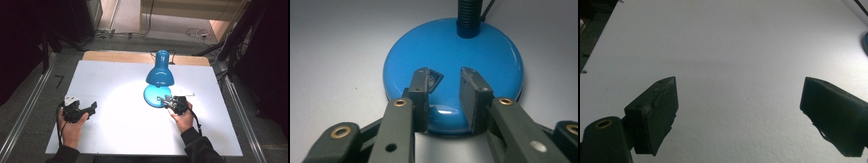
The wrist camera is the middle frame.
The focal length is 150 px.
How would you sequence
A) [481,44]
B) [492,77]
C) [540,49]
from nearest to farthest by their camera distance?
1. [492,77]
2. [481,44]
3. [540,49]

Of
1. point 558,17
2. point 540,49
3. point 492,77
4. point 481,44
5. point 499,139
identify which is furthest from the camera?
point 558,17

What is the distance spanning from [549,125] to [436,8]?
218 mm

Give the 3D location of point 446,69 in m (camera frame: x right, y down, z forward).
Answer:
(0.012, -0.012, 0.136)

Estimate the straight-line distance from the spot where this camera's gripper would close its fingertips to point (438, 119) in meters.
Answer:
0.022

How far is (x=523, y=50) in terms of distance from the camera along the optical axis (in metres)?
0.171

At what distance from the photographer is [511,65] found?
13.2 cm

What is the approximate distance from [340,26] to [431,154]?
242 millimetres

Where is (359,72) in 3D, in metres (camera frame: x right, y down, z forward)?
(-0.090, -0.012, 0.178)

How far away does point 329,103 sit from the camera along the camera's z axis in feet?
0.518

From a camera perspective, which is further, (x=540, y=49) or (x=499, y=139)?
(x=540, y=49)

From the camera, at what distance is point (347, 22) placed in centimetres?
24.3

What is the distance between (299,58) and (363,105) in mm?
137

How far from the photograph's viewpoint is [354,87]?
166 mm

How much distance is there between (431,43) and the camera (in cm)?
15.6

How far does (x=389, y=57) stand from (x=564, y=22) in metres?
0.225

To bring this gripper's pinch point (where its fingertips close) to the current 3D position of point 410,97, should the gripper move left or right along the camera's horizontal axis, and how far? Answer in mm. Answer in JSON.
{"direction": "left", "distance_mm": 21}

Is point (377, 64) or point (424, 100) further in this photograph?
point (377, 64)

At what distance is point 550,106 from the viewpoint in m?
0.132

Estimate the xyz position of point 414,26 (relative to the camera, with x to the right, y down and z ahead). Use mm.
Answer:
(-28, -82, 219)

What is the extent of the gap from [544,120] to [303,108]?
236mm

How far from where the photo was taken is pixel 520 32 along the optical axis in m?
0.189

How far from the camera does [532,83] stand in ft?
0.481

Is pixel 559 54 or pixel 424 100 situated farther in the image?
pixel 559 54

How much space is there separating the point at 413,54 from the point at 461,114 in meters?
0.077

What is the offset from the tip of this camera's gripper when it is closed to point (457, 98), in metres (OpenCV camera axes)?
(0.011, 0.005, 0.008)

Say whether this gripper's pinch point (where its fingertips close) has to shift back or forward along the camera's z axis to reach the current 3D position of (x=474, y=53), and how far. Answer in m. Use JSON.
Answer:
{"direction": "forward", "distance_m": 0.030}
